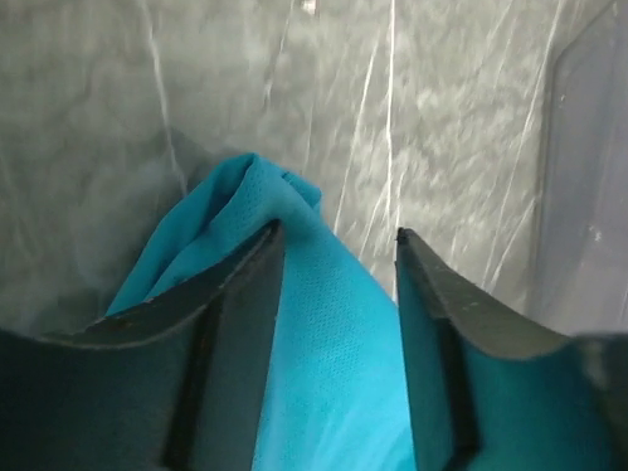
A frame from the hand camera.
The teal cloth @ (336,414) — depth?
Looking through the camera, the teal cloth @ (336,414) is about 0.190 meters away.

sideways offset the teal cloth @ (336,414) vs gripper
The side offset from the fingertips to the teal cloth @ (336,414) works out to 0.002 meters to the left.

